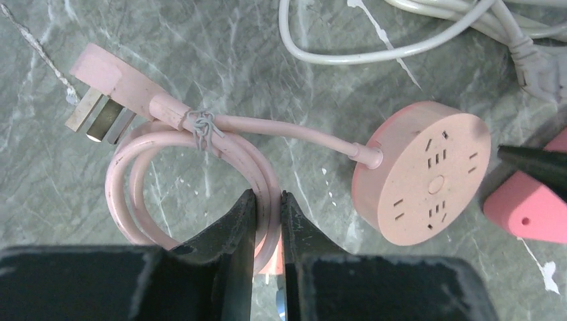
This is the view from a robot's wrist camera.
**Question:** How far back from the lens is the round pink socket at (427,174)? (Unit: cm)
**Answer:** 18.4 cm from the camera.

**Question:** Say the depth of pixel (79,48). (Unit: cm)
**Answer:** Somewhere near 23.1 cm.

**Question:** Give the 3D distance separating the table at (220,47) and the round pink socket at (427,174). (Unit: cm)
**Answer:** Approximately 17.8 cm.

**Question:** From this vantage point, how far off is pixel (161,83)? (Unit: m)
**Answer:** 0.234 m, roughly.

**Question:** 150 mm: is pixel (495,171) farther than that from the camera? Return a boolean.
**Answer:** true

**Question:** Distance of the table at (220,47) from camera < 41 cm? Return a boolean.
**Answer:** true

